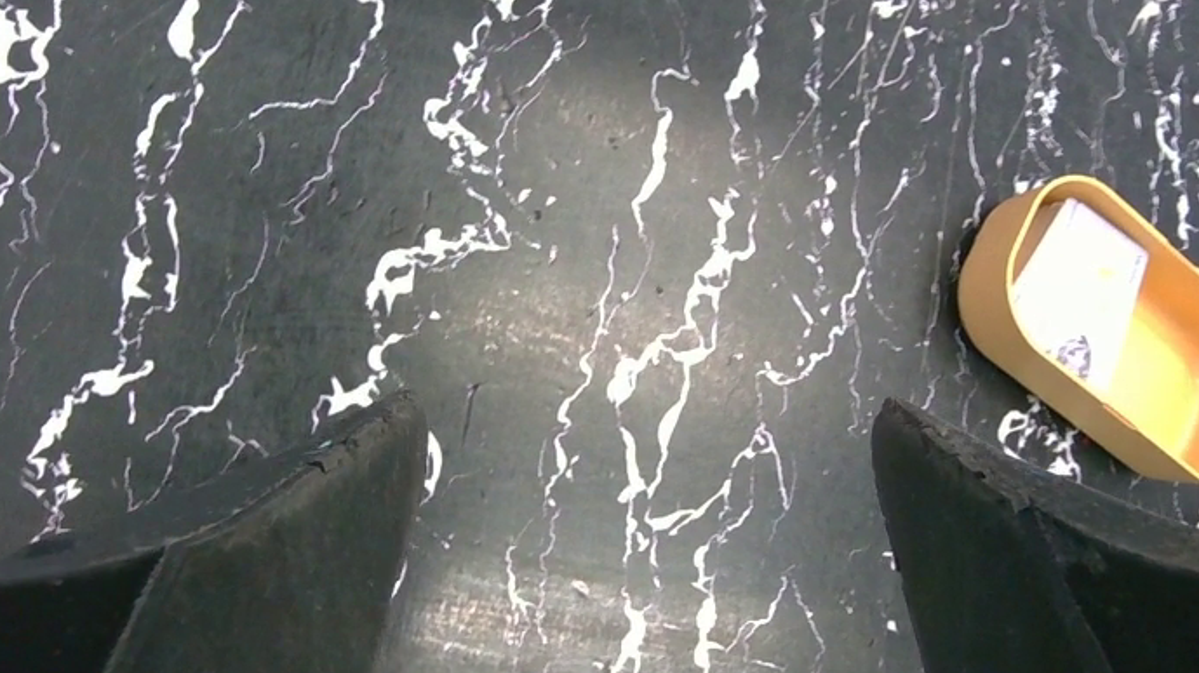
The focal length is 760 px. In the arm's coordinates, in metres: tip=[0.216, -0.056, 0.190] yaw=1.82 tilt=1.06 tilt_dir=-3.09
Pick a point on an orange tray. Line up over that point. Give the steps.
Orange tray: at (1178, 418)
Spot straight below the gripper: (513, 420)
Gap right in the picture ≈ 0.383 m
Gap up in the picture ≈ 0.004 m
Picture right, in the arm's axes = (cos(yaw), sin(yaw)) = (cos(1.82), sin(1.82)) = (-0.247, 0.969)
Picture up, in the arm's axes = (-sin(yaw), cos(yaw)) = (-0.969, -0.247)
Move = gap right × picture right + gap up × picture up = 0.383 × (-0.247, 0.969) + 0.004 × (-0.969, -0.247) = (-0.098, 0.370) m
Goal = tip + move = (0.216, -0.056) + (-0.098, 0.370) = (0.118, 0.314) m
Length of the move = √((-0.098)² + 0.370²) = 0.383 m
Lined up before the move (within 0.02 m)? 0.383 ≥ 0.02, so no
